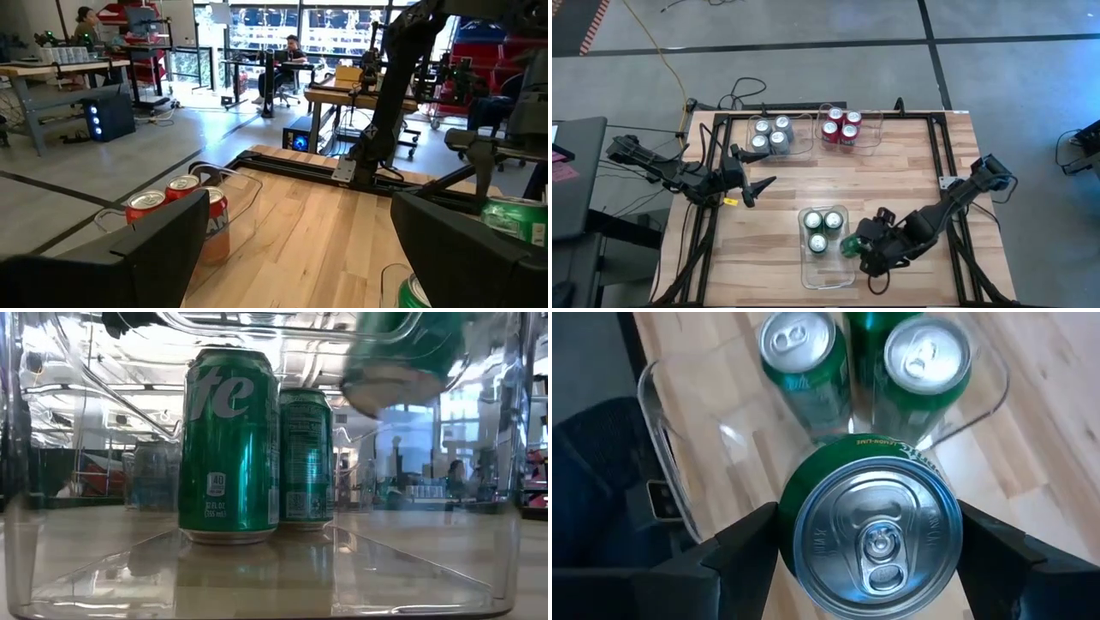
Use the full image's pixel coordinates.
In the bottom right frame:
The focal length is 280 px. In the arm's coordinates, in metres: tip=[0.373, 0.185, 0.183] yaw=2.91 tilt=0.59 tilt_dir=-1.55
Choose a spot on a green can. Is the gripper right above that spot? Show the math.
Green can: at (870, 530)
Going straight down, the gripper lands at: (855, 514)
Offset right in the image ≈ 0.006 m
Offset up in the image ≈ -0.006 m
Image right, in the arm's axes = (cos(yaw), sin(yaw)) = (cos(2.91), sin(2.91)) = (-0.973, 0.230)
Image up, in the arm's axes = (-sin(yaw), cos(yaw)) = (-0.230, -0.973)
Move = offset right × image right + offset up × image up = 0.006 × (-0.973, 0.230) + (-0.006) × (-0.230, -0.973) = (-0.004, 0.007) m
New position = tip + move = (0.373, 0.185) + (-0.004, 0.007) = (0.369, 0.192) m
Distance to move = √((-0.004)² + 0.007²) = 0.008 m
Lined up (within 0.02 m)? 0.008 < 0.02, so yes
